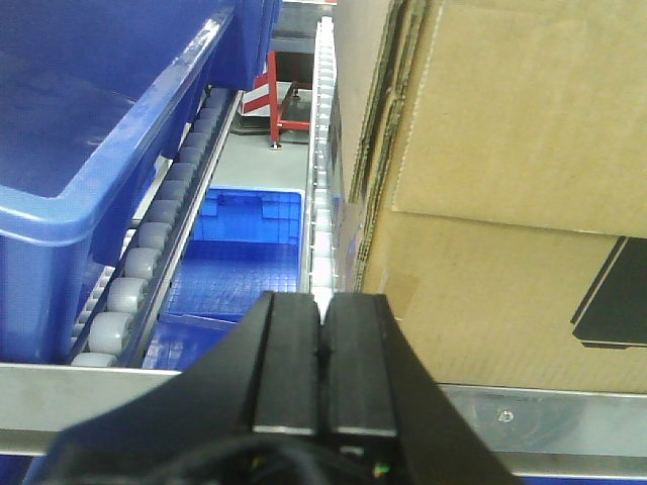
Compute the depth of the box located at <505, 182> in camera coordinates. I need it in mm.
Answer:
It's 216 mm away.
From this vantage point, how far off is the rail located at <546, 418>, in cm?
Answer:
Looks like 32.4 cm.
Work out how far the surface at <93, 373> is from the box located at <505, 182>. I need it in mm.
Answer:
Somewhere around 260 mm.
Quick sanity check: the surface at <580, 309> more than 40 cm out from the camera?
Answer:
no
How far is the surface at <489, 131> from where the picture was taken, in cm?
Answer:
Looks like 20.4 cm.
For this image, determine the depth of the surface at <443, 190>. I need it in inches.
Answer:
Close to 8.7 in.
